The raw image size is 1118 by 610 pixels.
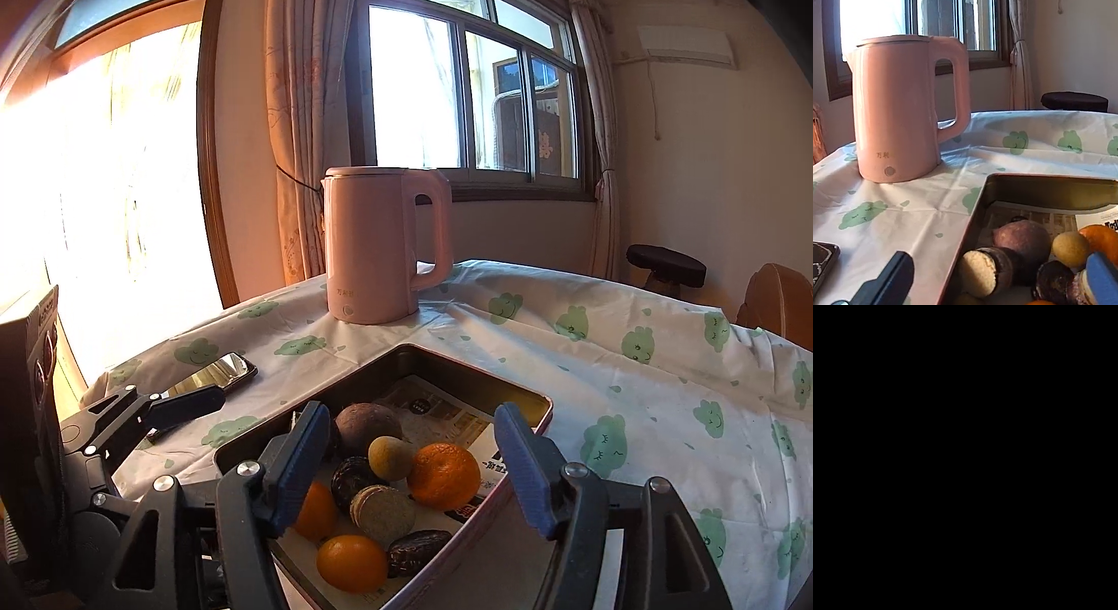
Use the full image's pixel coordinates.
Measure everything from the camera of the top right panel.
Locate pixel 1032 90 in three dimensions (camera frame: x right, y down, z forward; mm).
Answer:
(637, -613, 2407)

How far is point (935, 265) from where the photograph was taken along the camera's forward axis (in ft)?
0.689

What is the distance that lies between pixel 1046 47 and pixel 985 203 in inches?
100.78

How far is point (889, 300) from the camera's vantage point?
8.2 centimetres

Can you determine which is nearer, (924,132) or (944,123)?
(924,132)

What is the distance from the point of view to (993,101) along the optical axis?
2175 mm

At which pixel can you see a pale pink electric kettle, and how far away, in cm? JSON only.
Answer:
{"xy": [905, 108], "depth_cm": 36.0}

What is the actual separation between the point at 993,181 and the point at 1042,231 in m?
0.100

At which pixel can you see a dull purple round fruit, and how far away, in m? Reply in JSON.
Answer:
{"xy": [1022, 241], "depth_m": 0.171}

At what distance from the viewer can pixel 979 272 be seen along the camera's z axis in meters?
0.149

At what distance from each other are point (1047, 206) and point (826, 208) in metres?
0.289

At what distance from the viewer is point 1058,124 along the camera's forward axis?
444mm

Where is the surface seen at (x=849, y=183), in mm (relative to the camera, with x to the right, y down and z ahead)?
(-186, 44, 375)

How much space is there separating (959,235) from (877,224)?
3.98 inches

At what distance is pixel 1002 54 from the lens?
7.519ft

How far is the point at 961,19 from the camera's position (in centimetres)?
174.2

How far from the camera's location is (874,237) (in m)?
0.256

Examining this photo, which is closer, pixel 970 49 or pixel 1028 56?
pixel 970 49

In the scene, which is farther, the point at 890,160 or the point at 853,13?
the point at 853,13
